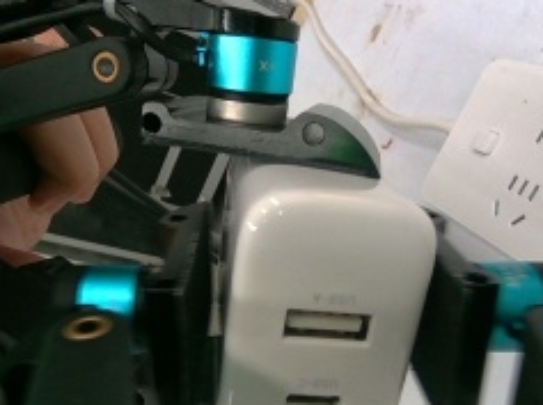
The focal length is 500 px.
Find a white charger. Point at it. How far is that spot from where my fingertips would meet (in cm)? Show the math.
Where the fingertips would meet: pixel (286, 241), depth ≈ 11.2 cm
White charger: pixel (331, 243), depth ≈ 5.3 cm
Ahead = object depth - fingertip depth = 5.3 - 11.2 = -5.9 cm
Right of the fingertips ≈ 0.0 cm
Down from the fingertips ≈ -0.3 cm
Total distance = √(ahead² + right² + down²) = √((-5.9)² + 0.0² + (-0.3)²) = 5.9 cm
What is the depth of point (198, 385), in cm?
9.0
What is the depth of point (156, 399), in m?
0.093
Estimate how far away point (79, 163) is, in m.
0.141
